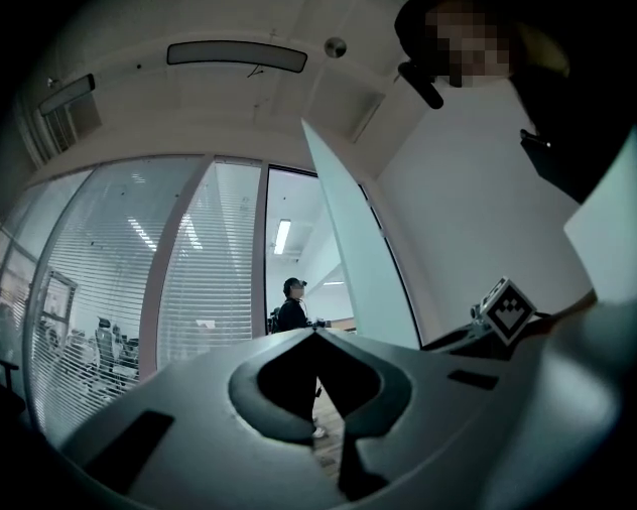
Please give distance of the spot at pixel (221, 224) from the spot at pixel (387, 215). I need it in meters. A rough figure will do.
1.26 meters.
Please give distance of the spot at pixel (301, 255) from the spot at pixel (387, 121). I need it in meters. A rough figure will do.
3.58 meters.
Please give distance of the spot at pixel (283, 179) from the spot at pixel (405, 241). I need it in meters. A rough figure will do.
2.31 meters.
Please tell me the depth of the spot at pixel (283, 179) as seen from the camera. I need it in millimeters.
2547 millimeters.
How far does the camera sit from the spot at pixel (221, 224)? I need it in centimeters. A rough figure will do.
69 centimeters.
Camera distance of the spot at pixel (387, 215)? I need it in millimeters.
1258 millimeters.
